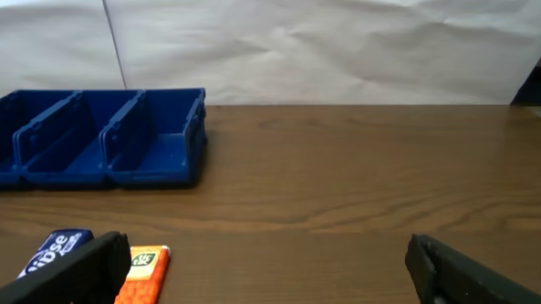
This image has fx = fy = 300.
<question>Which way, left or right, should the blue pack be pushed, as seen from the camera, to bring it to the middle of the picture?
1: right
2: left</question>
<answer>1: right</answer>
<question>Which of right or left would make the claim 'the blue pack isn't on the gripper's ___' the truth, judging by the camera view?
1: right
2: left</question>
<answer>1: right</answer>
